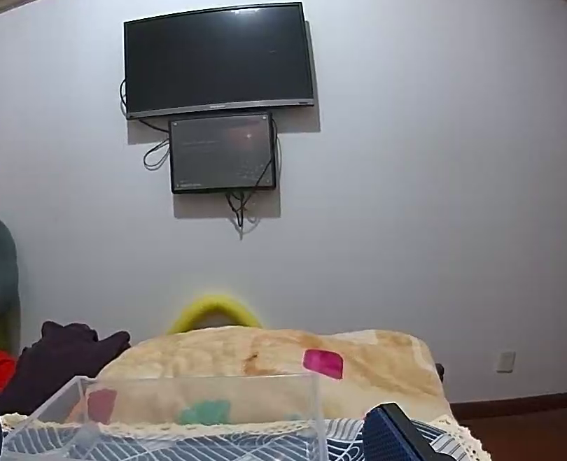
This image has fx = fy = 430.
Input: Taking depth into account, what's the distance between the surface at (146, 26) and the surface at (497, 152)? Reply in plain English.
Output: About 1.52 m apart.
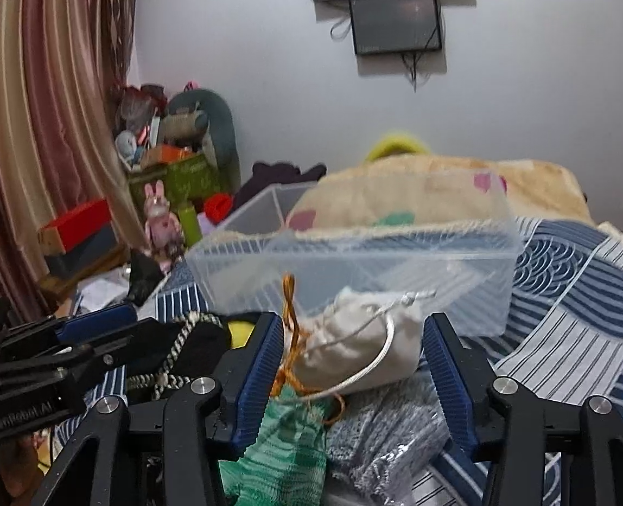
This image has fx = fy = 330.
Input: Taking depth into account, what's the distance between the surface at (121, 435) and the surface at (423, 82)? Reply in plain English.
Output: About 1.61 m apart.
